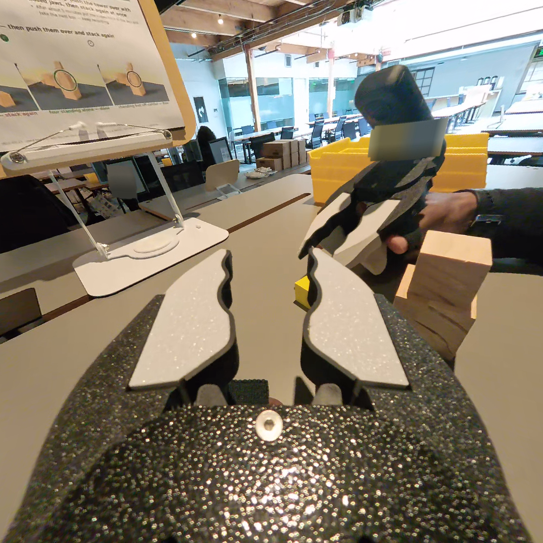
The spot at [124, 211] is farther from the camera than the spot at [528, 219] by 2.921 metres.
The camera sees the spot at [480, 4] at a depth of 4.144 metres.
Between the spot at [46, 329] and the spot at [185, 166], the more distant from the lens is the spot at [185, 166].
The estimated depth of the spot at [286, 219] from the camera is 0.450 metres.
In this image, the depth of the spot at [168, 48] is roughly 0.376 metres.
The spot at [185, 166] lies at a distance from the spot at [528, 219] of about 2.618 metres.
